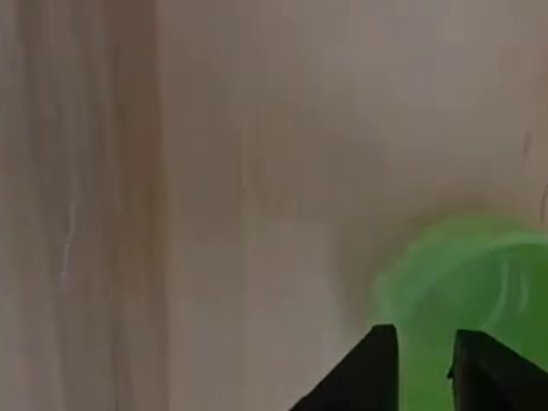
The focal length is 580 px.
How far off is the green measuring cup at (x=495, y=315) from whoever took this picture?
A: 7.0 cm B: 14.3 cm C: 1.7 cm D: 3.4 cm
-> B
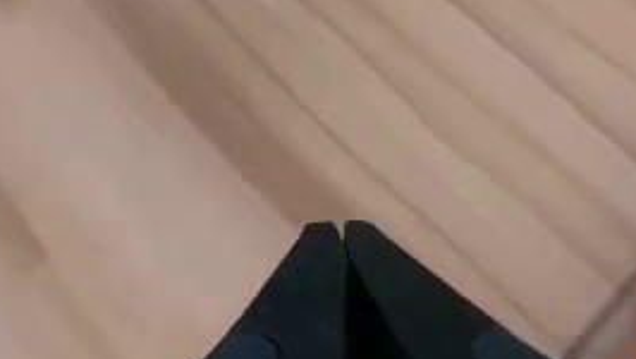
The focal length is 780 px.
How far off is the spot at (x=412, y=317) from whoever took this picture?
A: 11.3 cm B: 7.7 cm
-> B
